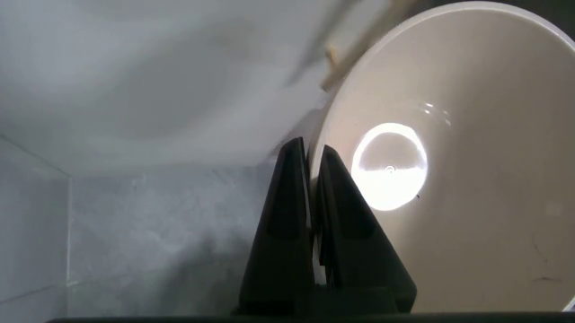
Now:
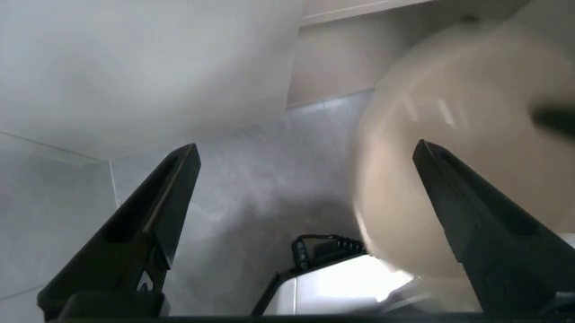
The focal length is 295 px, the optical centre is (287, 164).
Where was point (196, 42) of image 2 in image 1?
[233, 111]
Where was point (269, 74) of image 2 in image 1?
[267, 137]
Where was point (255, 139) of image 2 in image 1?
[223, 180]
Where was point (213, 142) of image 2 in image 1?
[183, 176]
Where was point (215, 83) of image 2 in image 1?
[223, 136]
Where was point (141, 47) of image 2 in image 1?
[192, 107]
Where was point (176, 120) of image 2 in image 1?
[169, 156]
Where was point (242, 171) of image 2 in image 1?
[206, 208]
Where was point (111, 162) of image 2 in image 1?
[74, 180]
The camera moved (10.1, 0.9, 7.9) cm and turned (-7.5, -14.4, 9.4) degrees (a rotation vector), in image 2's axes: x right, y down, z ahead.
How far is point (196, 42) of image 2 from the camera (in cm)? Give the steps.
Match in image 1: (233, 111)
Lens distortion: small
Without the rotation = (233, 111) rotated by (7.5, 14.4, -9.4) degrees = (296, 75)
Shift in x = 296 - 196 = 100 px
Pixels from centre = 296 - 287 = 9 px
Depth = (focal length * move right - pixels from centre * move ahead) / shift = (295 * 10.1 - 9 * 7.9) / 100 = (2979.5 - 71.1) / 100 = 2908.4 / 100 = 29.1 cm
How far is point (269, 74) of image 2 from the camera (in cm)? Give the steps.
Match in image 1: (267, 137)
Lens distortion: small
Without the rotation = (267, 137) rotated by (7.5, 14.4, -9.4) degrees = (334, 94)
Shift in x = 334 - 269 = 65 px
Pixels from centre = 334 - 287 = 47 px
Depth = (focal length * move right - pixels from centre * move ahead) / shift = (295 * 10.1 - 47 * 7.9) / 65 = (2979.5 - 371.3) / 65 = 2608.2 / 65 = 40.1 cm
